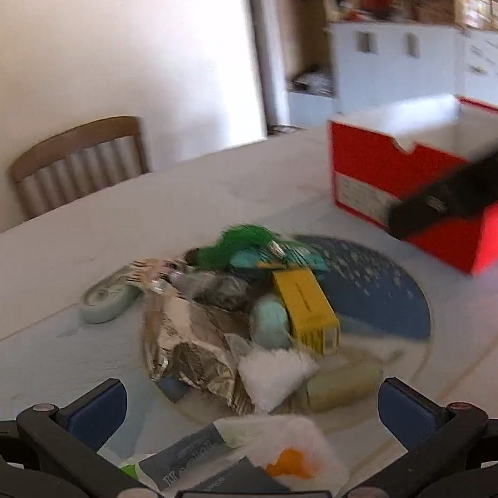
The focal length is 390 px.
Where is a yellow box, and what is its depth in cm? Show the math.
Position in the image: (314, 323)
Endpoints: (289, 318), (329, 303)
Span in pixels = √((329 − 289)² + (318 − 303)²) = 43 px
Real span ≈ 3.1 cm
Distance from the camera = focal length × real span / span in pixels = 390 × 3.1 / 43 = 28.1 cm
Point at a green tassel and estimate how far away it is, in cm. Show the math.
Position in the image: (238, 238)
Endpoints: (198, 264), (263, 227)
Span in pixels = √((263 − 198)² + (264 − 227)²) = 75 px
Real span ≈ 6.9 cm
Distance from the camera = focal length × real span / span in pixels = 390 × 6.9 / 75 = 35.9 cm
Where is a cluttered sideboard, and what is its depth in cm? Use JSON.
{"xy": [492, 22], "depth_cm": 142.9}
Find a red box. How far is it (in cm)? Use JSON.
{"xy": [390, 150], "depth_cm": 35.5}
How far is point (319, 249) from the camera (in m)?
0.394
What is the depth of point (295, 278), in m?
0.310
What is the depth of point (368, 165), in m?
0.389
